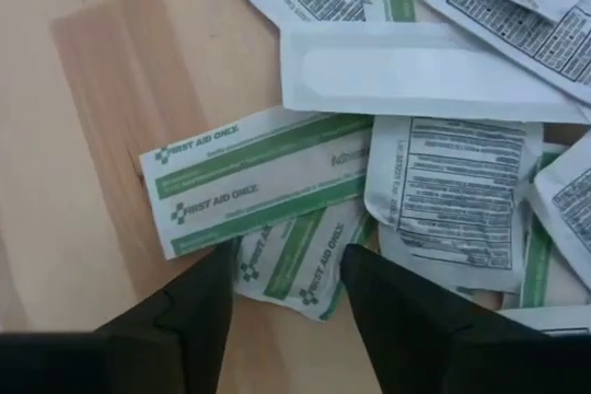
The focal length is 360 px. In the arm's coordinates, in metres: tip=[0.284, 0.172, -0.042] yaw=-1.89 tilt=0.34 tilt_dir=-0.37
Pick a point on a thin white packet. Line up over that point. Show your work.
Thin white packet: pixel (450, 165)
Going straight down, the gripper lands at: (291, 258)
Gap right in the image: about 0.044 m
Gap up in the image: about 0.028 m
Image right, in the arm's axes = (cos(yaw), sin(yaw)) = (cos(-1.89), sin(-1.89)) = (-0.314, -0.949)
Image up, in the arm's axes = (-sin(yaw), cos(yaw)) = (0.949, -0.314)
Move = gap right * image right + gap up * image up = 0.044 * (-0.314, -0.949) + 0.028 * (0.949, -0.314) = (0.013, -0.051) m
New position = tip + move = (0.284, 0.172) + (0.013, -0.051) = (0.297, 0.121) m
Distance to move = sqrt(0.013^2 + (-0.051)^2) = 0.053 m
Lined up before moving (within 0.02 m)? 0.053 >= 0.02, so no
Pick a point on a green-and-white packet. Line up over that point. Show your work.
Green-and-white packet: pixel (275, 165)
Going straight down, the gripper lands at: (291, 258)
Gap right in the image: about -0.005 m
Gap up in the image: about 0.029 m
Image right, in the arm's axes = (cos(yaw), sin(yaw)) = (cos(-1.89), sin(-1.89)) = (-0.314, -0.949)
Image up, in the arm's axes = (-sin(yaw), cos(yaw)) = (0.949, -0.314)
Move = gap right * image right + gap up * image up = -0.005 * (-0.314, -0.949) + 0.029 * (0.949, -0.314) = (0.029, -0.004) m
New position = tip + move = (0.284, 0.172) + (0.029, -0.004) = (0.313, 0.168) m
Distance to move = sqrt(0.029^2 + (-0.004)^2) = 0.029 m
Lined up before moving (within 0.02 m)? 0.029 >= 0.02, so no
